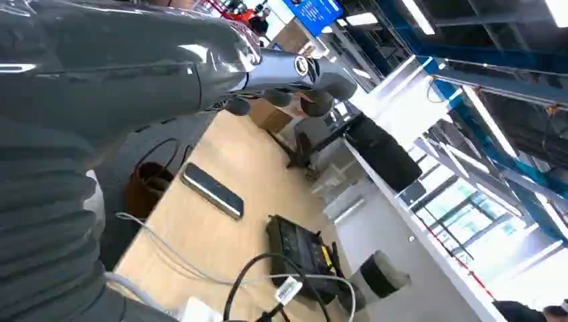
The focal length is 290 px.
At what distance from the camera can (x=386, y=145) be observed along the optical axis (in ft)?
2.96

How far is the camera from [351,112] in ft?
3.62

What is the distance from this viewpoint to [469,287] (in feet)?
1.39

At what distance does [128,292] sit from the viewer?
29.4 cm

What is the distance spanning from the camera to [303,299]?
21.29 inches

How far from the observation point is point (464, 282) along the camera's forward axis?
0.43 meters
